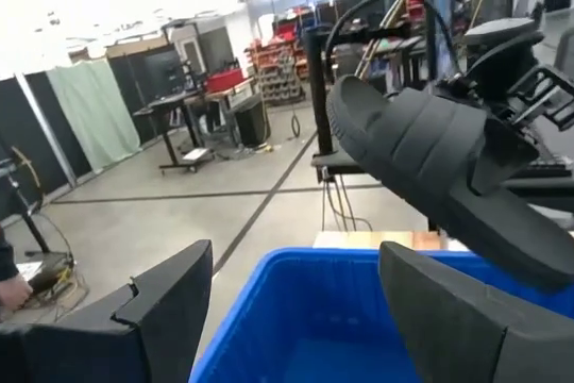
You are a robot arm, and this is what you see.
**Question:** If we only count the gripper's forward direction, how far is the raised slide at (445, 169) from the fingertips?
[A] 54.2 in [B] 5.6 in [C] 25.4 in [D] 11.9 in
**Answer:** B

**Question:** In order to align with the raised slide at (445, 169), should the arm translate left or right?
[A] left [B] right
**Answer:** B

